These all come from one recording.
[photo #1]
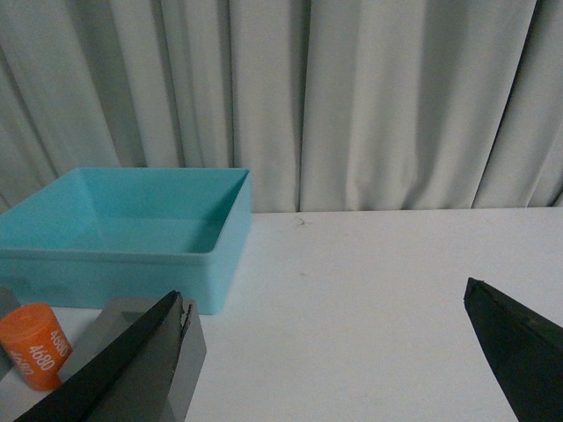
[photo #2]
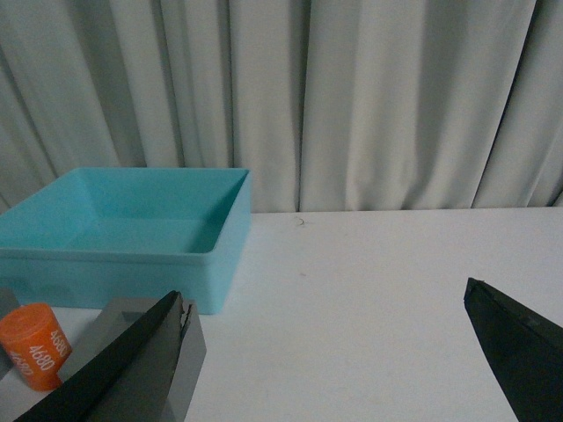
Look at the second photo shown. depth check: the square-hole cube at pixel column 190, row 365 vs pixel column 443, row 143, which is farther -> Looks like pixel column 443, row 143.
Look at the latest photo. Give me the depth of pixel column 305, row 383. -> 36.4 centimeters.
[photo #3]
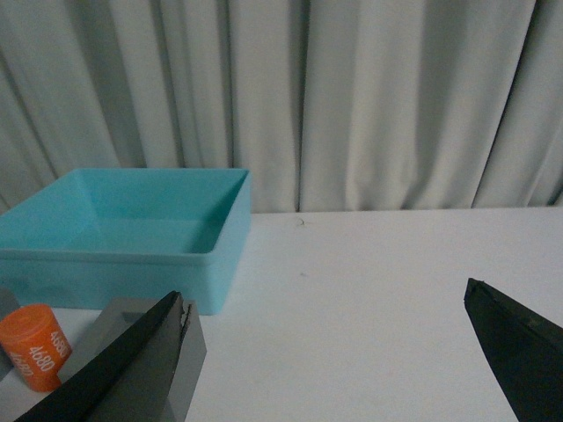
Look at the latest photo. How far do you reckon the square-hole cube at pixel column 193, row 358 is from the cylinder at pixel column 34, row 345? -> roughly 14.9 centimeters
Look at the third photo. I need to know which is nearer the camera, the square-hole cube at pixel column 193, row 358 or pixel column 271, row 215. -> It looks like the square-hole cube at pixel column 193, row 358 is nearer.
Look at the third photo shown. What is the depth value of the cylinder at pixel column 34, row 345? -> It's about 33.0 centimeters away.
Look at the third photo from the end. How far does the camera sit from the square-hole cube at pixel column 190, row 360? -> Its depth is about 34.9 centimeters.
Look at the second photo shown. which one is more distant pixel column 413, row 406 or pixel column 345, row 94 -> Pixel column 345, row 94 sits farther back.
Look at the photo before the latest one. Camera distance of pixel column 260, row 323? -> Roughly 43.3 centimeters from the viewpoint.
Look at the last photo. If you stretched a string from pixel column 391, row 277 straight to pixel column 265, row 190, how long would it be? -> ~26.4 centimeters
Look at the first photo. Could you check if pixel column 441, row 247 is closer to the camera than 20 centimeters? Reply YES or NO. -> NO
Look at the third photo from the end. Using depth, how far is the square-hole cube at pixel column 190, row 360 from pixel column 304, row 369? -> It's about 12.2 centimeters.
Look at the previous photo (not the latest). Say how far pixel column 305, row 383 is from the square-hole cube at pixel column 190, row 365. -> ~12.0 centimeters
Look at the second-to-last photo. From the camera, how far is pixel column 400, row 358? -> That's 38.8 centimeters.
